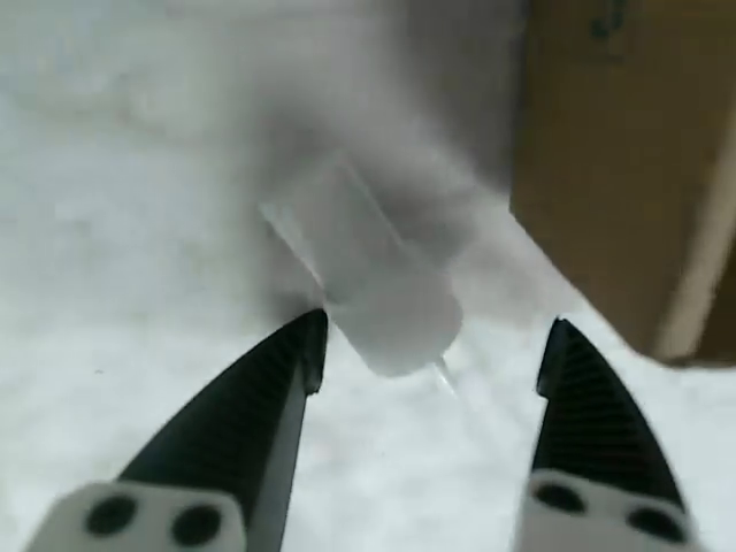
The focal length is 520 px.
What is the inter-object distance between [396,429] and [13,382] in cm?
8.9

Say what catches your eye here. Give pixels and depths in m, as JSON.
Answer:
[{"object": "thin tube", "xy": [374, 282], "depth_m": 0.112}]

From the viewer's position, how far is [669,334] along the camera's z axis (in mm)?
73

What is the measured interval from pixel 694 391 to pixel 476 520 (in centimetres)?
7.2

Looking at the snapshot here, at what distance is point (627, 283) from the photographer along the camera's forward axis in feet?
0.258

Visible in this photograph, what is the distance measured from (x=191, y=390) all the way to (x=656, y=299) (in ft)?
0.323

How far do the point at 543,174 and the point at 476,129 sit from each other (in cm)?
1.6

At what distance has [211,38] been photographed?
90 mm

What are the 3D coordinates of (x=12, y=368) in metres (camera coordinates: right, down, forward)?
(-0.080, 0.020, 0.113)

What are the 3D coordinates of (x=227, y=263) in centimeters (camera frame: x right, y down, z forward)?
(-3.2, -0.3, 10.8)

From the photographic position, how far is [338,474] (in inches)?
5.45

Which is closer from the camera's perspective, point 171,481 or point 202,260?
point 171,481

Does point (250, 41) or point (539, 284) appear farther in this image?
point (539, 284)

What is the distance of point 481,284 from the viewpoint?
0.119 meters

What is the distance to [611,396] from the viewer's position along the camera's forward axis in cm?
10.2

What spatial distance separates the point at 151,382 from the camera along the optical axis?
119 mm

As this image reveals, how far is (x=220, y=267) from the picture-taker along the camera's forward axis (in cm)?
10.9
